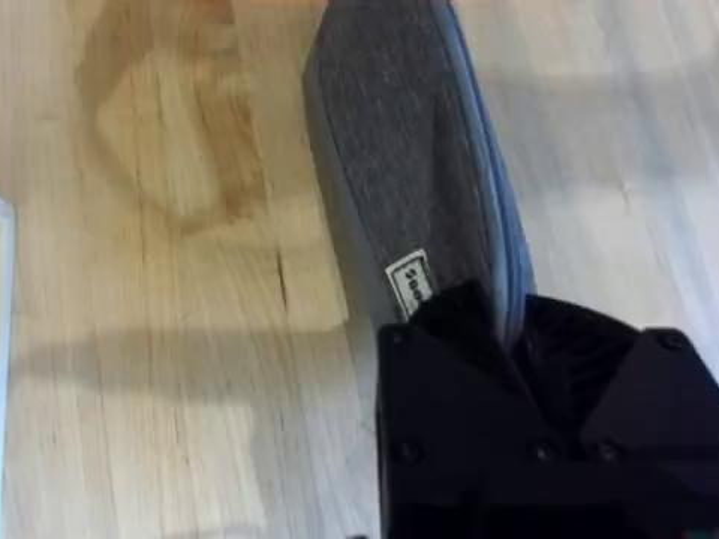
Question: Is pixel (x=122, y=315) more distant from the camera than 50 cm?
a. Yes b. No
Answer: b

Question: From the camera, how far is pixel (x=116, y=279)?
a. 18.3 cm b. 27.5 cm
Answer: b

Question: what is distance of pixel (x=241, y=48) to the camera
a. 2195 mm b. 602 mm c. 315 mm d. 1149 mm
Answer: c

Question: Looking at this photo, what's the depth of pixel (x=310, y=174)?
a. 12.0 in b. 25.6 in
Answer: a

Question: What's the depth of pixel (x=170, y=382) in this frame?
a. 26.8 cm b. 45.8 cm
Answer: a

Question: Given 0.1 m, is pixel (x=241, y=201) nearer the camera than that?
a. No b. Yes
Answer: a

